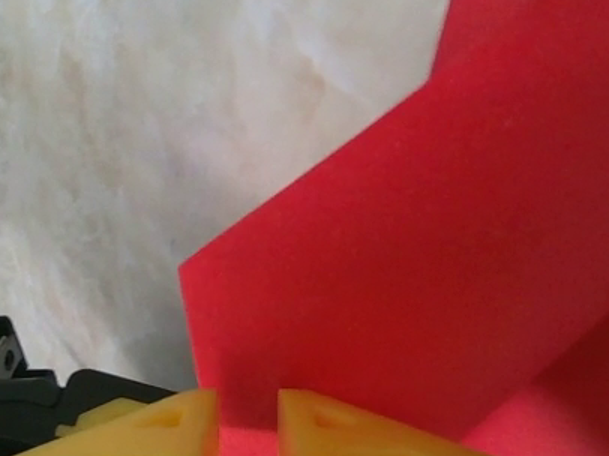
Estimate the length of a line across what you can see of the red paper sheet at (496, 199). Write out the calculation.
Actual size ≈ 4.0 cm
Opposite edges: (416, 95), (592, 323)
Size in pixels = √((592 − 416)² + (323 − 95)²) = 288 px
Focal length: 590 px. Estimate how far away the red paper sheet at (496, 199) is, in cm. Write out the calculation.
Depth = focal length × actual size ÷ size in pixels = 590 × 4.0 ÷ 288 = 8.2 cm
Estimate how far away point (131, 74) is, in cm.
18.6
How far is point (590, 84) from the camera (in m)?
0.074
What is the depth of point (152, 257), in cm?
19.3
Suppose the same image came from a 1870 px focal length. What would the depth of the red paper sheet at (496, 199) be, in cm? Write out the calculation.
Depth = focal length × actual size ÷ size in pixels = 1870 × 4.0 ÷ 288 = 26.0 cm
